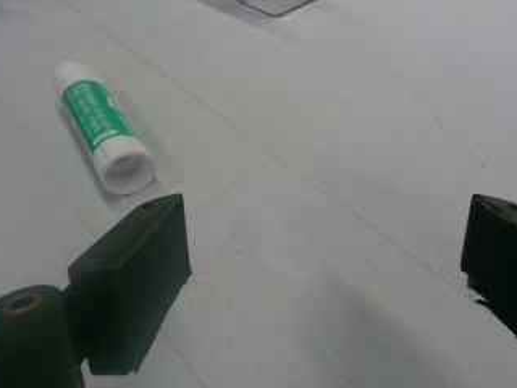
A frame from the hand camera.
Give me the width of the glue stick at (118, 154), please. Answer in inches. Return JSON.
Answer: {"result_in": 0.9}
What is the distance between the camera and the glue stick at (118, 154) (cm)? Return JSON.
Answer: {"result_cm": 15.7}
